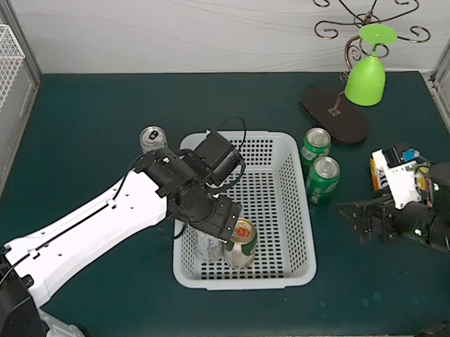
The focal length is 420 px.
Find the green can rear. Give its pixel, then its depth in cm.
(317, 142), 96.2 cm
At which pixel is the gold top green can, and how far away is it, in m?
(243, 238), 0.807 m
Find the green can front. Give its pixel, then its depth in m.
(325, 171), 0.910 m
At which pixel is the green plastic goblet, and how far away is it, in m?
(365, 86), 0.940 m
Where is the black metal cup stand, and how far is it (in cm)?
(344, 117), 113.9 cm
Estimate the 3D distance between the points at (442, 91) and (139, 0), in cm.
93.3
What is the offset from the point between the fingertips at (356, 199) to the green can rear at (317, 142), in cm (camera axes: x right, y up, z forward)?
-1.4, 8.3, 23.3
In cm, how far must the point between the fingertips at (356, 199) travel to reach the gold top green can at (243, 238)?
22.5
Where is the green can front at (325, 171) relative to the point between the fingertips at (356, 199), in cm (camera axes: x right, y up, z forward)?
-1.0, 2.3, 18.1
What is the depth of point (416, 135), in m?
1.115
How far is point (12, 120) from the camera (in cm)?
115.9
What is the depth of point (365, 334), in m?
0.802
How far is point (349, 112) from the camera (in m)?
1.165
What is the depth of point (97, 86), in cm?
125.5
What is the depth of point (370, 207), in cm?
63.2
